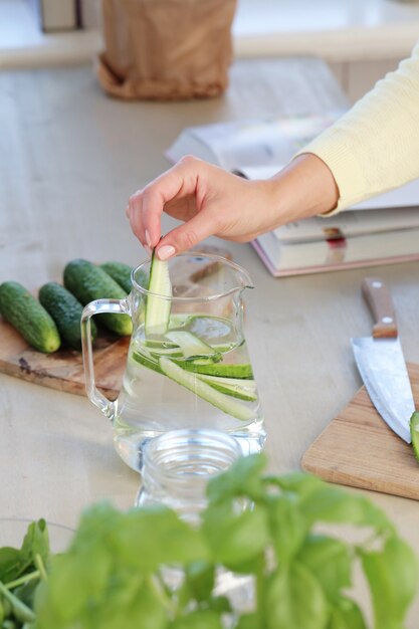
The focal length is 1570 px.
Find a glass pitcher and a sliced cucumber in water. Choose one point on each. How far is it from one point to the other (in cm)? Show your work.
Glass pitcher: pixel (182, 358), depth ≈ 133.0 cm
Sliced cucumber in water: pixel (205, 391), depth ≈ 132.2 cm
Offset across the image ≈ 3.4 cm
Depth offset = 133.0 - 132.2 = 0.8 cm
Total distance = sqrt(offset across the image^2 + depth offset^2) = sqrt(3.4^2 + 0.8^2) = 3.5 cm
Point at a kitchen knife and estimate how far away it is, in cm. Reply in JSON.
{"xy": [385, 362], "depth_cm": 155.3}
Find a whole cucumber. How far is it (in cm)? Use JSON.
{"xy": [96, 289], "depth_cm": 162.9}
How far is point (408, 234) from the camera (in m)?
1.827
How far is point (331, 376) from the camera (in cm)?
156.7
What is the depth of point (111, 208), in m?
1.980
